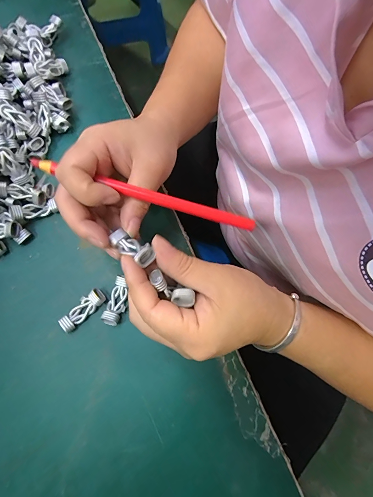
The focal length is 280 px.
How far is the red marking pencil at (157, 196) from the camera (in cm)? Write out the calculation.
Opposite edges: (30, 162), (255, 226)
True size parallel to the image plane ≈ 17.5 cm
Size in pixels = √((255 − 30)² + (226 − 162)²) = 234 px
Depth = focal length × true size ÷ size in pixels = 280 × 17.5 ÷ 234 = 20.9 cm
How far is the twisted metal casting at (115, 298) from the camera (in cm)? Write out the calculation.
Opposite edges: (124, 277), (105, 324)
True size parallel to the image plane ≈ 4.6 cm
Size in pixels = √((124 − 105)² + (324 − 277)²) = 51 px
Depth = focal length × true size ÷ size in pixels = 280 × 4.6 ÷ 51 = 25.3 cm
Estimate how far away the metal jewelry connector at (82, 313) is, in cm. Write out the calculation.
Opposite edges: (62, 329), (102, 292)
True size parallel to the image plane ≈ 5.0 cm
Size in pixels = √((102 − 62)² + (329 − 292)²) = 54 px
Depth = focal length × true size ÷ size in pixels = 280 × 5.0 ÷ 54 = 25.9 cm
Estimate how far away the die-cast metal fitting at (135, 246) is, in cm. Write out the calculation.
Opposite edges: (111, 233), (154, 261)
True size parallel to the image plane ≈ 3.7 cm
Size in pixels = √((154 − 111)² + (261 − 233)²) = 51 px
Depth = focal length × true size ÷ size in pixels = 280 × 3.7 ÷ 51 = 20.3 cm
